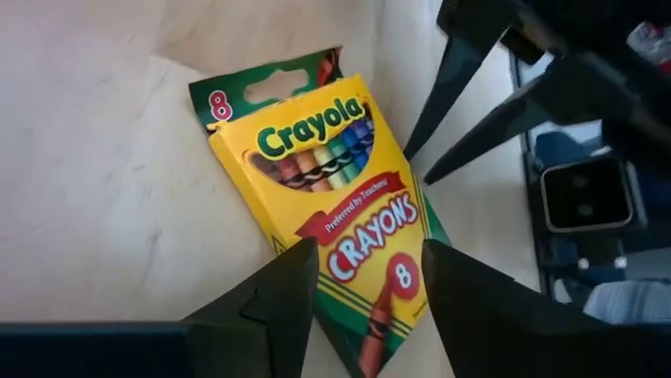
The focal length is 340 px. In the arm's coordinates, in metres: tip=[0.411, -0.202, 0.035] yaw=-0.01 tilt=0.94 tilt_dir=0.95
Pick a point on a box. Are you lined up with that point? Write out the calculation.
Box: pixel (333, 200)
Going straight down, the gripper lands at: (343, 257)
Error right in the picture: about -0.005 m
Error up in the picture: about 0.019 m
Picture right, in the arm's axes = (cos(yaw), sin(yaw)) = (cos(-0.01), sin(-0.01)) = (1.000, -0.010)
Picture up, in the arm's axes = (-sin(yaw), cos(yaw)) = (0.010, 1.000)
Move = error right * picture right + error up * picture up = -0.005 * (1.000, -0.010) + 0.019 * (0.010, 1.000) = (-0.005, 0.019) m
Target = tip + move = (0.411, -0.202) + (-0.005, 0.019) = (0.406, -0.183) m
Length of the move = sqrt((-0.005)^2 + 0.019^2) = 0.01965 m
Lined up (within 0.02 m)? 0.01965 < 0.02, so yes
